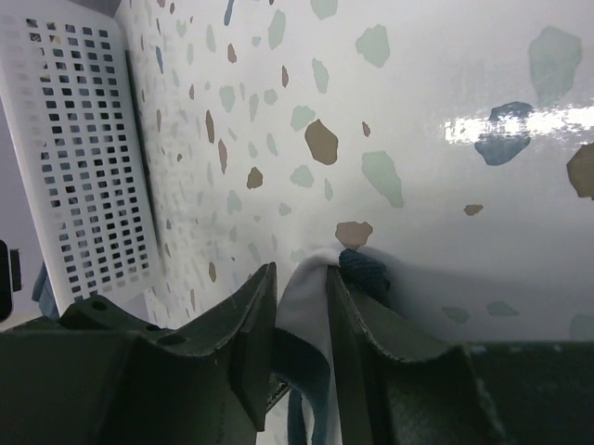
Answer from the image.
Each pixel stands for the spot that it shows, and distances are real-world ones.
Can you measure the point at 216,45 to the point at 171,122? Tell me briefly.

Roughly 110 mm in a straight line.

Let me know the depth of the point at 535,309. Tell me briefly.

I'd say 89 mm.

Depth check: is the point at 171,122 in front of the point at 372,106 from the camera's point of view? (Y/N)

N

